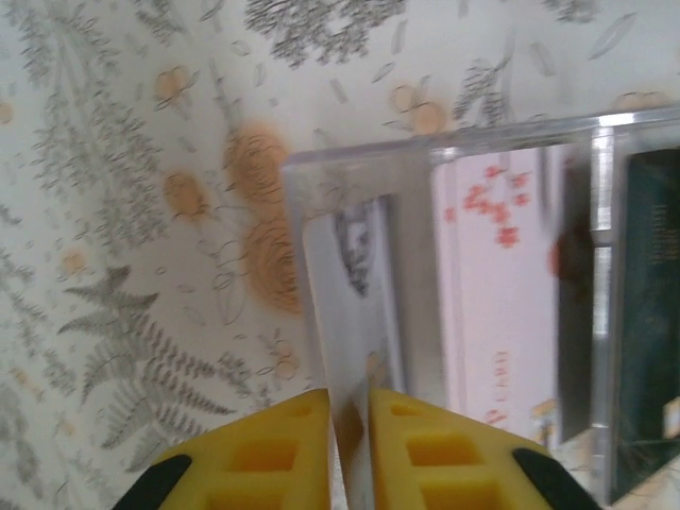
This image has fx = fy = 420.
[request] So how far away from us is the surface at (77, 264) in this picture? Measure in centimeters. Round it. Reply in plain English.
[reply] The range from the camera to the surface at (77, 264) is 21 centimetres.
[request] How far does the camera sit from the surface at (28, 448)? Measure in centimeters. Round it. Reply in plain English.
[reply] Relative to the camera, the surface at (28, 448) sits at a depth of 26 centimetres.
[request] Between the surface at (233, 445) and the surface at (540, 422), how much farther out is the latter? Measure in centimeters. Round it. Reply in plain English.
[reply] The distance from the camera to the surface at (540, 422) exceeds that to the surface at (233, 445) by 4 centimetres.
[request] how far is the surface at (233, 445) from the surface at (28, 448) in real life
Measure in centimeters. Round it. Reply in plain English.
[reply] The surface at (28, 448) and the surface at (233, 445) are 28 centimetres apart.
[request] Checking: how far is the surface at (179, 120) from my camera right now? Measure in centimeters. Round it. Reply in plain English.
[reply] The depth at the surface at (179, 120) is 17 centimetres.
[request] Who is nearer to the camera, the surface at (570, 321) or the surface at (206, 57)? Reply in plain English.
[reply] Out of the surface at (570, 321) and the surface at (206, 57), closest to the camera is the surface at (570, 321).
